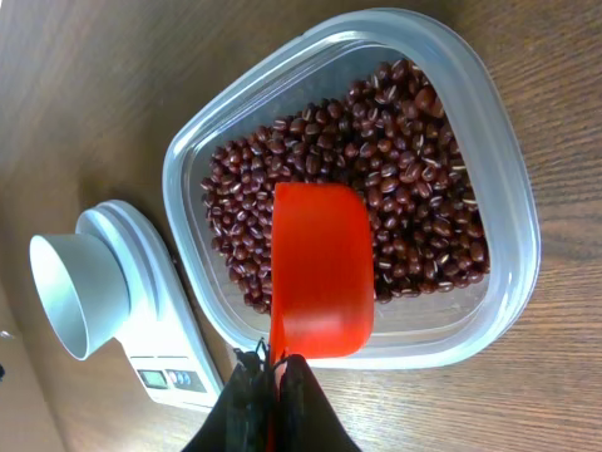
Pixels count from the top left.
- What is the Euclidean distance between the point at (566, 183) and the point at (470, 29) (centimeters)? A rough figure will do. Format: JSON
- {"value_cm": 7}
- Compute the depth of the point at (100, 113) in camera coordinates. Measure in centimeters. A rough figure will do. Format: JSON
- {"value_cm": 39}
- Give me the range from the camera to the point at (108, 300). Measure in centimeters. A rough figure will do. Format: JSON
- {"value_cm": 33}
